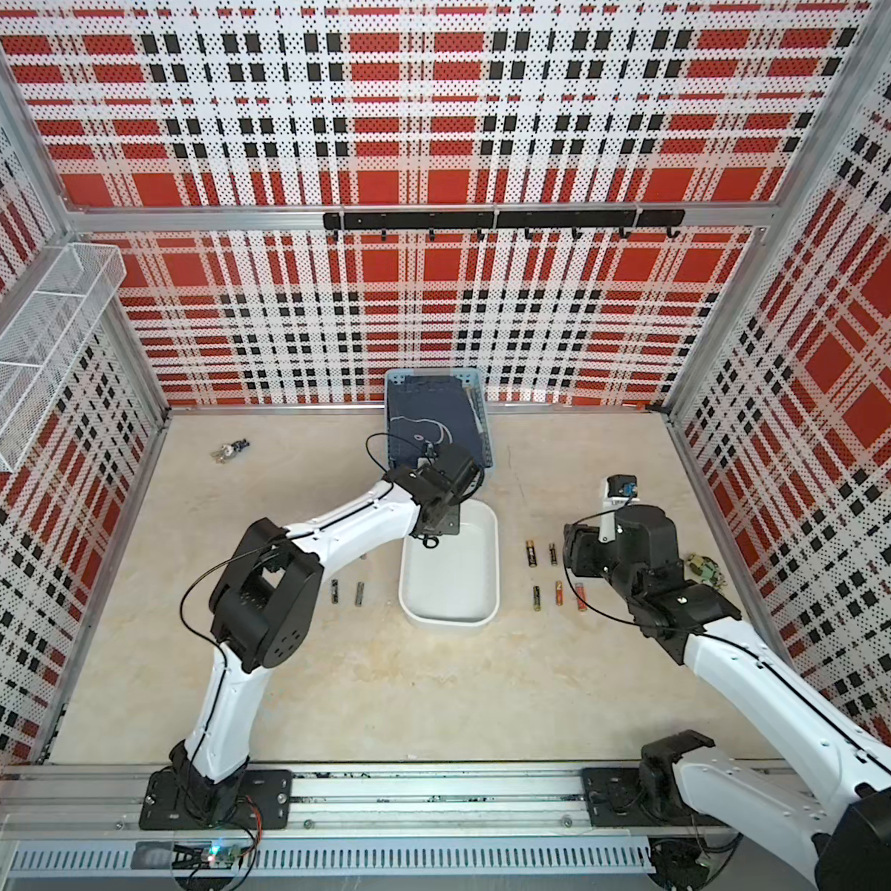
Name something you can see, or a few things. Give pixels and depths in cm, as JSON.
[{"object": "aluminium base rail", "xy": [348, 829], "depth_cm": 73.3}, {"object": "green circuit board", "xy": [211, 854], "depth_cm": 70.3}, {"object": "black hook rail", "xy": [627, 217], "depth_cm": 90.1}, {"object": "small toy figure keychain", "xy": [221, 454], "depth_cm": 113.0}]
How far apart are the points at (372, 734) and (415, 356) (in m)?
0.75
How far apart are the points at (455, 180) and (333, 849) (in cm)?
99.8
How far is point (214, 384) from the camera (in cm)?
124.9
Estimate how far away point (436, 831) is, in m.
0.73
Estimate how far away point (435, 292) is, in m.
1.06
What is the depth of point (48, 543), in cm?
88.9
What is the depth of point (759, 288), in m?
1.00
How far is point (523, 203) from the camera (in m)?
0.92
